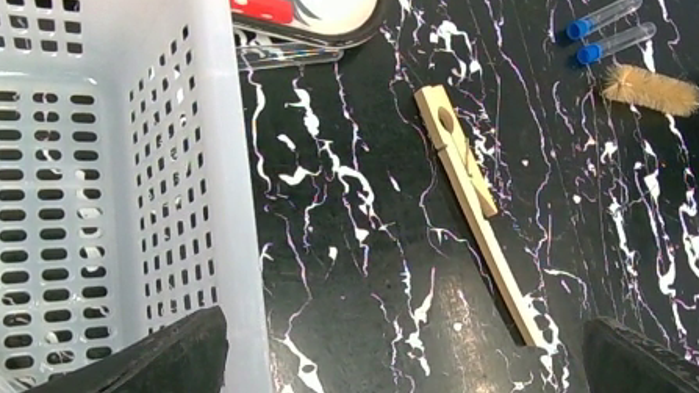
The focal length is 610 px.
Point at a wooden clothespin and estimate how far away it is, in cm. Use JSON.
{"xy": [446, 129], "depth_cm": 38.8}
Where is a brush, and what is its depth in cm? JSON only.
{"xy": [634, 85], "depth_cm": 45.7}
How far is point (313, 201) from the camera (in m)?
0.35
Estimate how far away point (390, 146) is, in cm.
37.6
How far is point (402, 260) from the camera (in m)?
0.37
